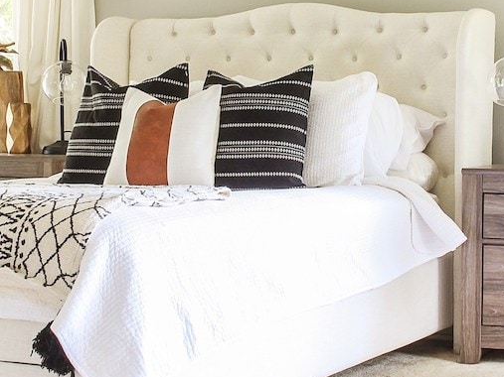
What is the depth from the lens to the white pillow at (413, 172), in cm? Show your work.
Edge pixels: (390, 169), (433, 188)
Actual size across the line of sight: about 16.4 cm
Size in the image = sqrt((433 - 390)^2 + (188 - 169)^2) = 47 px
Focal length: about 1130 px
Distance from the camera = focal length * actual size / size in the image = 1130 * 16.4 / 47 = 394.3 cm
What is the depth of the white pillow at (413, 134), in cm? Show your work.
Edge pixels: (409, 106), (399, 172)
Actual size across the line of sight: about 23.8 cm
Size in the image = sqrt((409 - 399)^2 + (172 - 106)^2) = 67 px
Distance from the camera = focal length * actual size / size in the image = 1130 * 23.8 / 67 = 401.4 cm
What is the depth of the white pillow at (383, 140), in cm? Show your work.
Edge pixels: (388, 95), (374, 178)
Actual size across the line of sight: about 29.0 cm
Size in the image = sqrt((388 - 374)^2 + (178 - 95)^2) = 84 px
Distance from the camera = focal length * actual size / size in the image = 1130 * 29.0 / 84 = 390.1 cm
